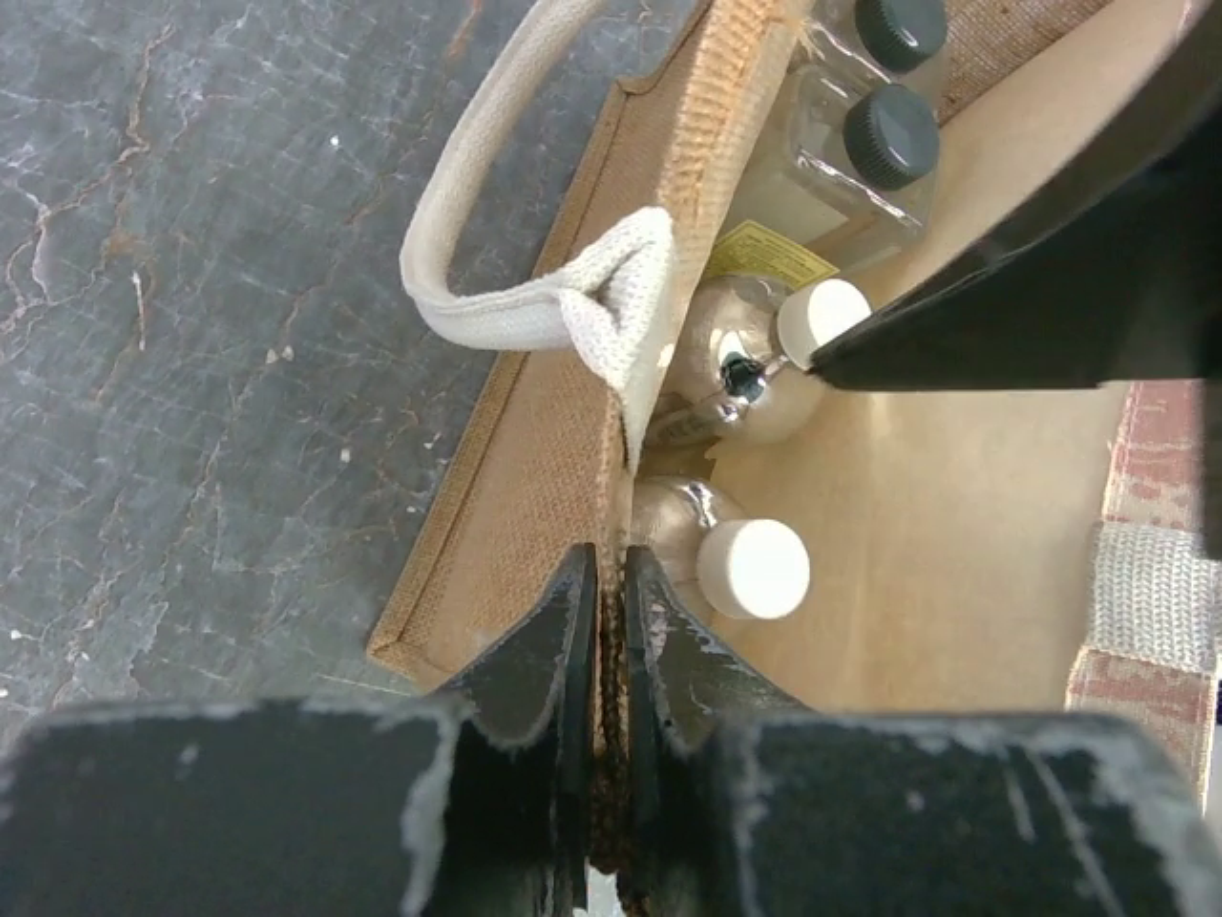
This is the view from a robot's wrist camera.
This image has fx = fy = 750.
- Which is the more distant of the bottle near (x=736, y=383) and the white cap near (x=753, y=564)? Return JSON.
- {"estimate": "bottle"}
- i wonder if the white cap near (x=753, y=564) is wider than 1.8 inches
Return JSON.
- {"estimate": false}
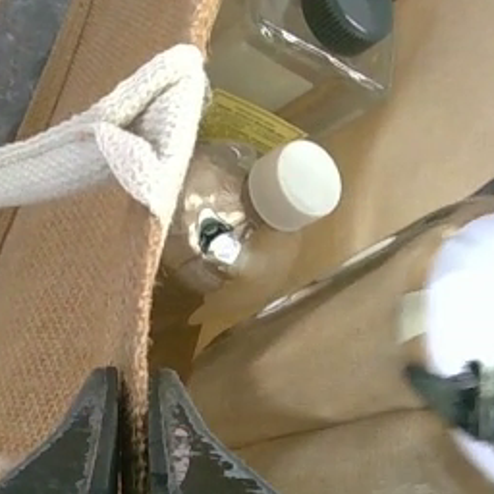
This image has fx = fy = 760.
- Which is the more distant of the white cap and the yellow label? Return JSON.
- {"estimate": "yellow label"}
